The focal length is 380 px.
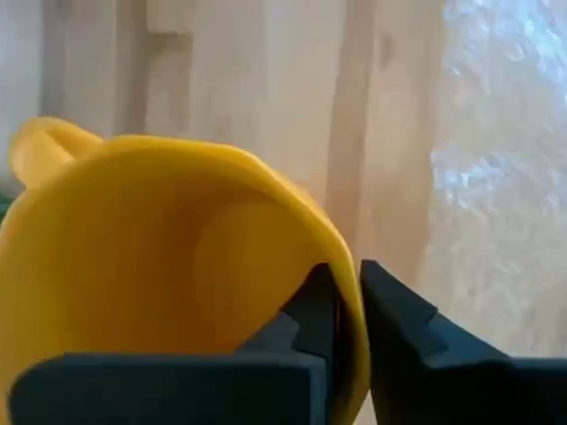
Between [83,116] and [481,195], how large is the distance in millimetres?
202

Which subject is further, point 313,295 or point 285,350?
point 313,295

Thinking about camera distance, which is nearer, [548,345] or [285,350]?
[285,350]

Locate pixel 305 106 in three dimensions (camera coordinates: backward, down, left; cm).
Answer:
(-17.7, -4.9, -1.0)

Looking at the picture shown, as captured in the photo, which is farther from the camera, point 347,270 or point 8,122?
point 8,122

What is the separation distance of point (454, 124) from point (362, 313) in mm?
114

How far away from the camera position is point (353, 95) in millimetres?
170

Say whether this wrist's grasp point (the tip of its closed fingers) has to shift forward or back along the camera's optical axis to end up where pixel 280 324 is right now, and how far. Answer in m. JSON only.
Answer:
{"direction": "back", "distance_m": 0.038}

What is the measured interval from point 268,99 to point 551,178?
0.419 ft

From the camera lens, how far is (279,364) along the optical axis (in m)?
0.037

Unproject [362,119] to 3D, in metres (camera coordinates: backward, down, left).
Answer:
(-0.170, -0.042, -0.035)

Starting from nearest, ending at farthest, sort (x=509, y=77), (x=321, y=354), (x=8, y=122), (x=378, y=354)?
(x=321, y=354), (x=378, y=354), (x=509, y=77), (x=8, y=122)

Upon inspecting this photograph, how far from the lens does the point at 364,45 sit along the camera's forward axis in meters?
0.168

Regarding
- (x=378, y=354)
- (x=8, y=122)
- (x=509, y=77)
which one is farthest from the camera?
(x=8, y=122)

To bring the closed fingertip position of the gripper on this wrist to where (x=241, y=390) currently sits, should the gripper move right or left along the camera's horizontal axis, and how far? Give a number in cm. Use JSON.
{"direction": "left", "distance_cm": 2.2}

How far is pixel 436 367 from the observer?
53mm

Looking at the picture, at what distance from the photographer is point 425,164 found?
0.163m

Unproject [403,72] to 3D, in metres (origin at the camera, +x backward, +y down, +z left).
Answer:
(-0.164, -0.061, -0.053)

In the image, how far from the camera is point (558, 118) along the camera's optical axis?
14.8cm

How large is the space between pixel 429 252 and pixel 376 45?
9.4cm

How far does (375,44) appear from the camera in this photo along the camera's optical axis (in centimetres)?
16.6

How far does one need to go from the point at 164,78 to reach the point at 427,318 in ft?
0.574

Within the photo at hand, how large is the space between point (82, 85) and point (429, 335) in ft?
0.701

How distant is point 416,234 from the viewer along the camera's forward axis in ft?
0.544

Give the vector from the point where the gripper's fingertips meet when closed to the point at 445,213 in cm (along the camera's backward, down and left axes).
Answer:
(-5.3, -2.0, -5.2)

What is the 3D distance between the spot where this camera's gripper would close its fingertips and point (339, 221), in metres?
0.069

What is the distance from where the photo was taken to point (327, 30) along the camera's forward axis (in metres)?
0.172
